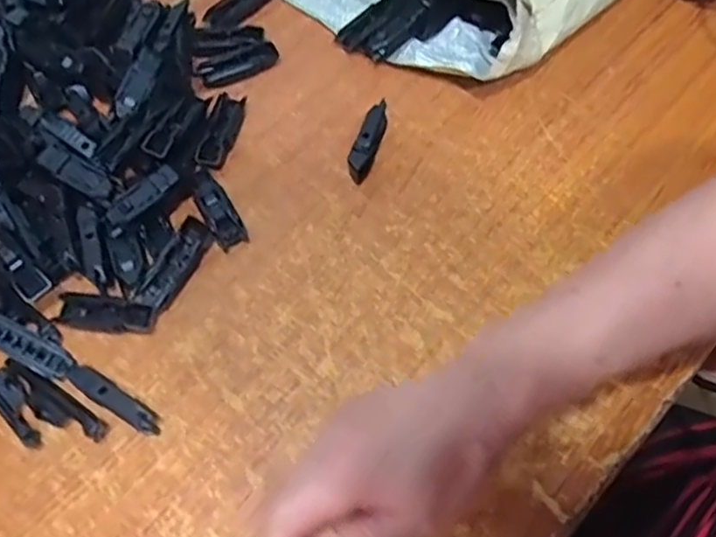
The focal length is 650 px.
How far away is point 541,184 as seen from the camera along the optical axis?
472mm

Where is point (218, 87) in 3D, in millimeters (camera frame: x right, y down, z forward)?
(-113, -146, 526)

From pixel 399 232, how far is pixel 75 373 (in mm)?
232

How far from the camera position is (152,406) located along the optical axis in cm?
41.1

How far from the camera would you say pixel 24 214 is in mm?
451

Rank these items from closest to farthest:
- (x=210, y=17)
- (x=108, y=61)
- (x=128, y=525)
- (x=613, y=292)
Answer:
(x=613, y=292) < (x=128, y=525) < (x=108, y=61) < (x=210, y=17)

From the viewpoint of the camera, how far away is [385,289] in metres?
0.442

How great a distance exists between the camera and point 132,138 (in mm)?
465

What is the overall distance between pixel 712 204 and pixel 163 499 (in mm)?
337

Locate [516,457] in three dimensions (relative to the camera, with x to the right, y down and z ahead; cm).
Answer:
(9.4, 11.3, 38.7)

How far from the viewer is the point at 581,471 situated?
1.254ft

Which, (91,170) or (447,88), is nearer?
(91,170)

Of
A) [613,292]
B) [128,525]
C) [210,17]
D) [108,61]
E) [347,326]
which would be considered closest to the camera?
[613,292]

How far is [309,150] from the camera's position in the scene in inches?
19.51

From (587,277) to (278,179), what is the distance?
0.251 metres

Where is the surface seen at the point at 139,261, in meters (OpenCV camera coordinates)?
(-0.149, -0.004, 0.445)

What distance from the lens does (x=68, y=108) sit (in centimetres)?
50.0

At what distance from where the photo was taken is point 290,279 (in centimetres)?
44.9

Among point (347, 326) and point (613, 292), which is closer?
point (613, 292)

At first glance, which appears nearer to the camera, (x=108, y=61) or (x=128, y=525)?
(x=128, y=525)

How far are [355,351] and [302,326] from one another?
40mm

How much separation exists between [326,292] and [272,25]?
0.250 meters

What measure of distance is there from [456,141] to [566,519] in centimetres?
27.4
